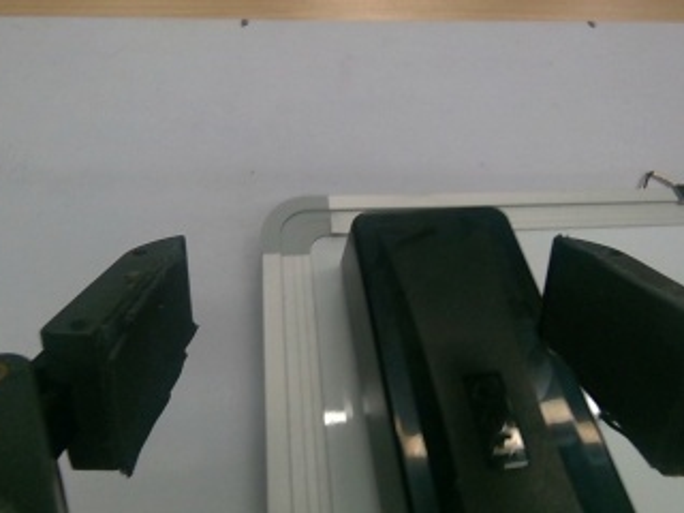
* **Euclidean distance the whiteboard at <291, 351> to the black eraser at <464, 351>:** 5.3 centimeters
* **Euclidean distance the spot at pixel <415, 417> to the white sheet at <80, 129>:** 18.5 centimeters
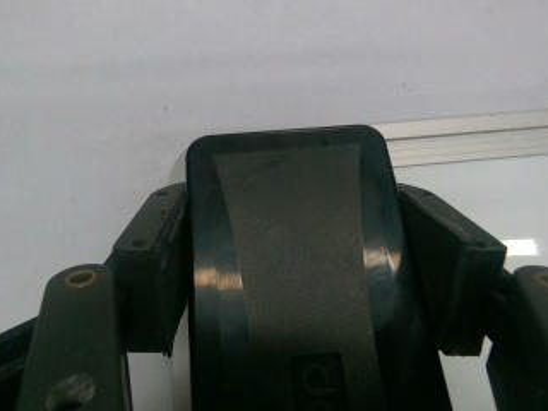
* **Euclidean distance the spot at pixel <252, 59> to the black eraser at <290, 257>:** 11.6 centimeters
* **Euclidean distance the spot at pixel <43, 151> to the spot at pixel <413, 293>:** 14.2 centimeters
